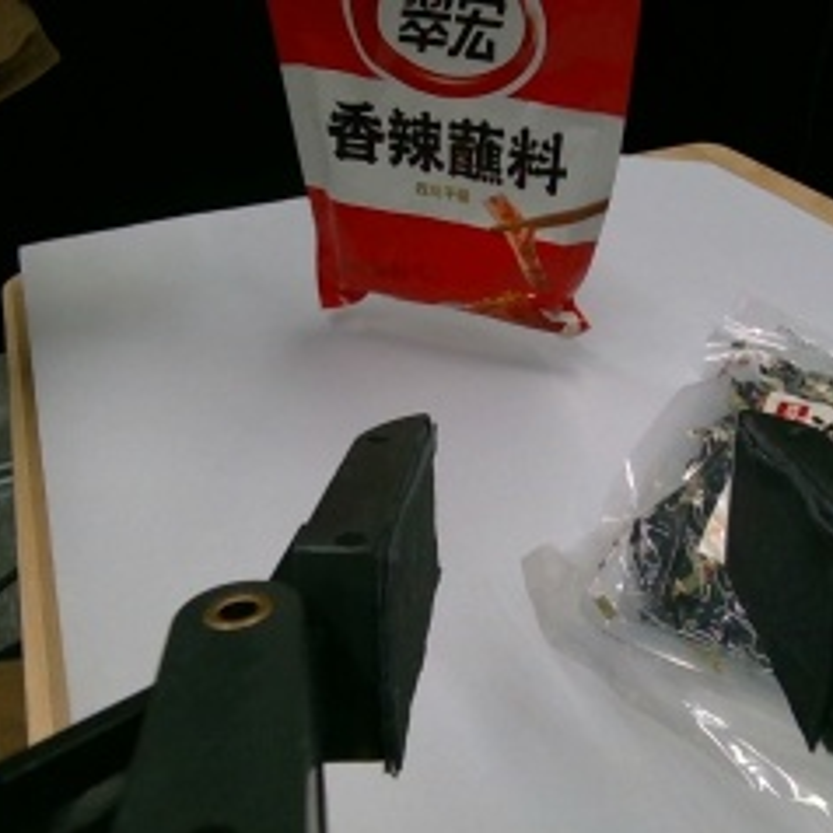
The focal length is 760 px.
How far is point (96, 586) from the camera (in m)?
0.281
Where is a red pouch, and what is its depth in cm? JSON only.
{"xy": [456, 96], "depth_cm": 32.4}
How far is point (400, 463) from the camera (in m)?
0.083
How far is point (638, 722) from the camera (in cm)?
24.4
